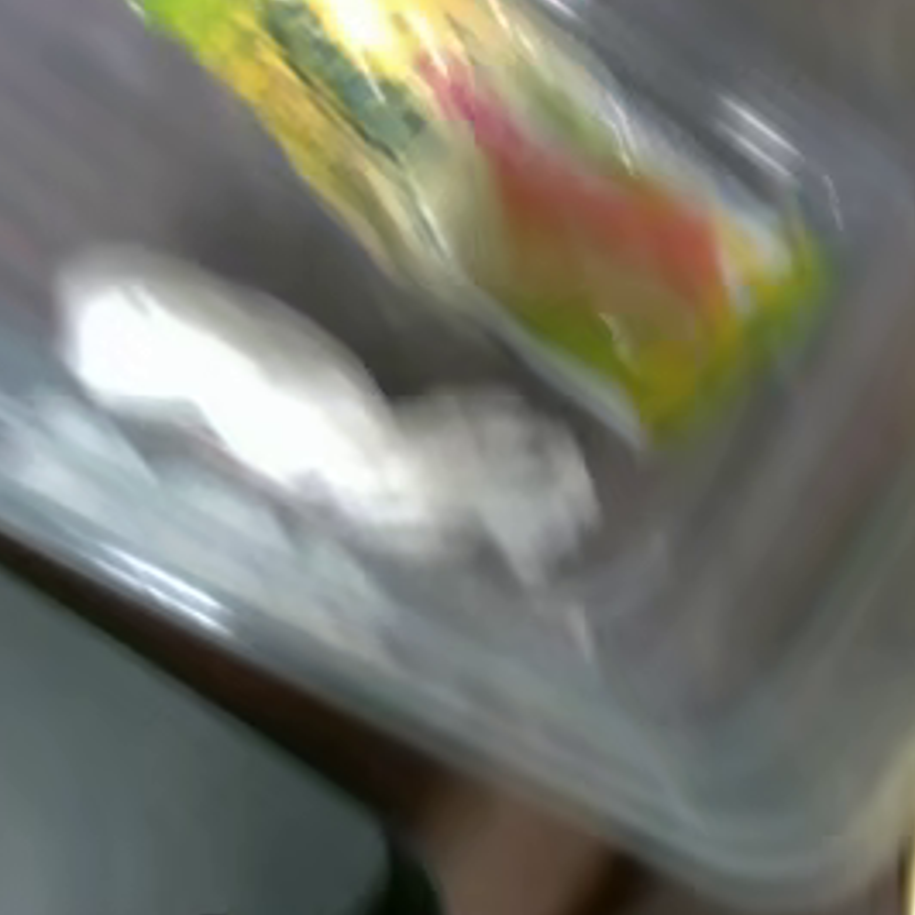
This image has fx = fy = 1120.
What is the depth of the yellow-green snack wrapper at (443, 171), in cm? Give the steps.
True span ~ 5.9 cm
Edges: (380, 254), (555, 29)
Span in pixels = sqrt((555 - 380)**2 + (254 - 29)**2) = 285 px
Depth = focal length * true span / span in pixels = 1120 * 5.9 / 285 = 23.2 cm
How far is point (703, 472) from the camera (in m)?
0.247
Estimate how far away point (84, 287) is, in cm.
21.4
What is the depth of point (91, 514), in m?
0.219
